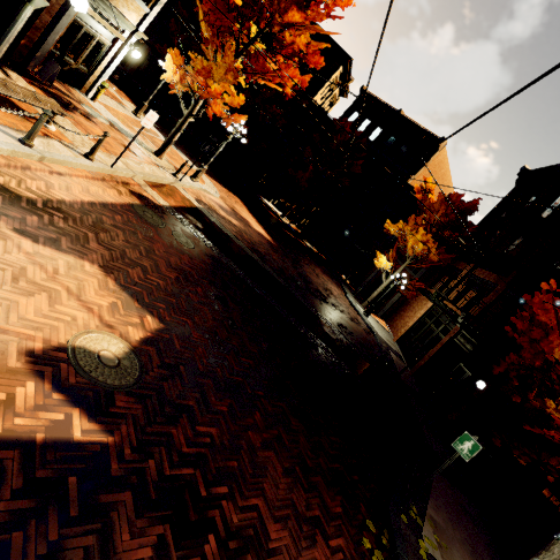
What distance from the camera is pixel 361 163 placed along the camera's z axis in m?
30.6

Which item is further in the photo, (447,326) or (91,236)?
(447,326)

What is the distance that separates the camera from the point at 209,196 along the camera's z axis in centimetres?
1815

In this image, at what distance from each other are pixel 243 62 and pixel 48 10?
670 centimetres

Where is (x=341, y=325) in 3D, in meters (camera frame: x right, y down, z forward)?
(2.90, 2.05, 16.84)

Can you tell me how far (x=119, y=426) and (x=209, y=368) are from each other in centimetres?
227

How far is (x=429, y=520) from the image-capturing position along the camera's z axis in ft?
24.9

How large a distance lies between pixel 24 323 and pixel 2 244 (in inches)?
59.6

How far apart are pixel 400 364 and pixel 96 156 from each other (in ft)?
53.1

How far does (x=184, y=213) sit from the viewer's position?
1292 centimetres

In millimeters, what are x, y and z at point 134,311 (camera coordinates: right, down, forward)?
(-2388, 507, 6412)

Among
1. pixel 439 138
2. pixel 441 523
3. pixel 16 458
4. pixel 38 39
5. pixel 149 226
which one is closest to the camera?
pixel 16 458

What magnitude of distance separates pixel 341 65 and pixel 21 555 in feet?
126

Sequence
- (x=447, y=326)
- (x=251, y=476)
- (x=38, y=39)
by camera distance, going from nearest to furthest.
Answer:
1. (x=251, y=476)
2. (x=38, y=39)
3. (x=447, y=326)

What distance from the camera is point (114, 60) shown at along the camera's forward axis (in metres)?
15.0

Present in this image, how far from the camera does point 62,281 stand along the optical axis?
574cm

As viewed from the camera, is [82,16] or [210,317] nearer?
[210,317]

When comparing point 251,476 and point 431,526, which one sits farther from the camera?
point 431,526

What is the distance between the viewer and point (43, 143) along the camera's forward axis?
344 inches

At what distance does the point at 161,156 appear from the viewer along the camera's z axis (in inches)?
631

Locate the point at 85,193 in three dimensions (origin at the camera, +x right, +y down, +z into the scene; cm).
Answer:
(-433, -199, 866)

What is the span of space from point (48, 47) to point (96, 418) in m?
13.5

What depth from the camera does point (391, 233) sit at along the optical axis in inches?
975
